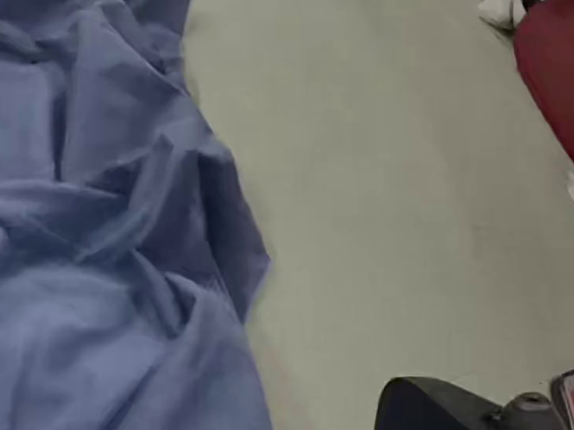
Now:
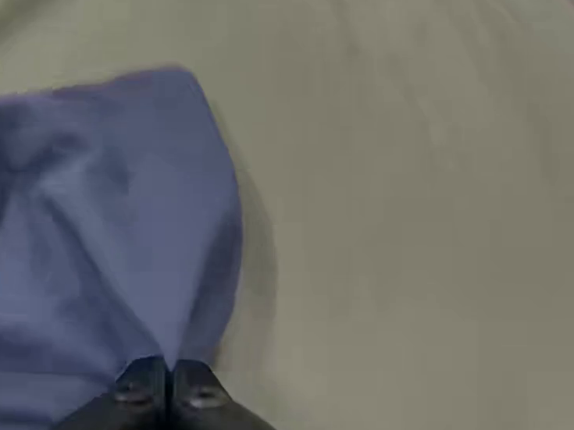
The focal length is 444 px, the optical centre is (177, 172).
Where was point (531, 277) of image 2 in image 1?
[356, 69]
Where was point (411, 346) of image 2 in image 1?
[274, 78]
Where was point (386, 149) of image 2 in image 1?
[266, 21]
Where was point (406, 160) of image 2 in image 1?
[277, 24]
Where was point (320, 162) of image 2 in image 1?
[229, 23]
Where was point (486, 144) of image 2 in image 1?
[334, 24]
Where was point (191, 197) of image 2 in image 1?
[165, 18]
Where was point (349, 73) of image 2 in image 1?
out of view
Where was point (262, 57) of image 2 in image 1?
out of view
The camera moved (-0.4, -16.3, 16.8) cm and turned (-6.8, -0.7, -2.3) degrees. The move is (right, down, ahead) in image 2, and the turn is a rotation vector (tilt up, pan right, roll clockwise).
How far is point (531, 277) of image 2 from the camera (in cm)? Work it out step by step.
Match in image 1: (356, 69)
Lens distortion: too large to triangulate
Depth ≈ 15.3 cm
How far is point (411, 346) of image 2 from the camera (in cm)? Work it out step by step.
Match in image 1: (274, 78)
Lens distortion: too large to triangulate
Depth ≈ 13.4 cm
